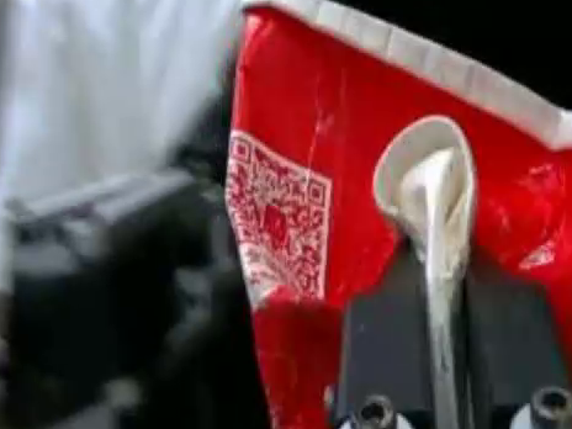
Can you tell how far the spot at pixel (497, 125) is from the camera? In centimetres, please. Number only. 13.7
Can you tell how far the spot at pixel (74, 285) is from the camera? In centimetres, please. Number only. 17.7
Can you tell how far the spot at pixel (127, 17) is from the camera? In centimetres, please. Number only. 53.1
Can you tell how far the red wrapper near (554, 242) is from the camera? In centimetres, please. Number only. 12.7
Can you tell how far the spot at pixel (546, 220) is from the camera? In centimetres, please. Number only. 12.9
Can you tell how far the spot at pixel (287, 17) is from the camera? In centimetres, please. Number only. 14.8
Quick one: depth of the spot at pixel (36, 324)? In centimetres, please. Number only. 17.8
